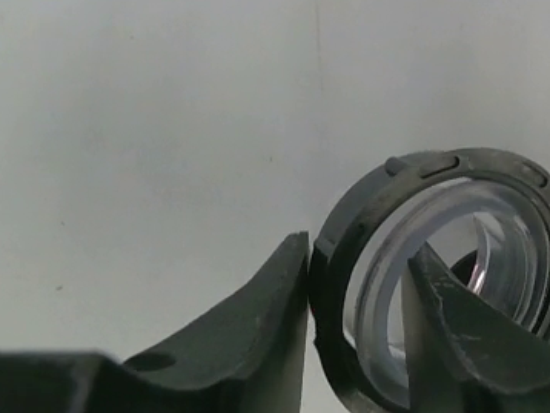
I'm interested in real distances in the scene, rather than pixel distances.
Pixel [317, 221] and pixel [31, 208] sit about 6.0in from each other.
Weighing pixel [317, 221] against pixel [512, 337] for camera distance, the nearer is pixel [512, 337].
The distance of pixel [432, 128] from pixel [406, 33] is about 2.5in.
